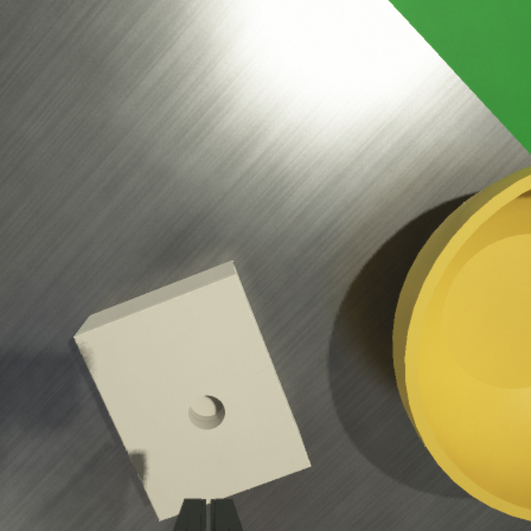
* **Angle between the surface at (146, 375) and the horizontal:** 0°
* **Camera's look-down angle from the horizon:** 78°
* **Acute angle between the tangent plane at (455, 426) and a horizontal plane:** 52°
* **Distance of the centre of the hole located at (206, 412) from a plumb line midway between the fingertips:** 0.7 in
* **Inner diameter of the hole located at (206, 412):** 0.5 in
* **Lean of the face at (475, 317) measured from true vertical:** 90°
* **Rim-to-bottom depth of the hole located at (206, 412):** 0.4 in
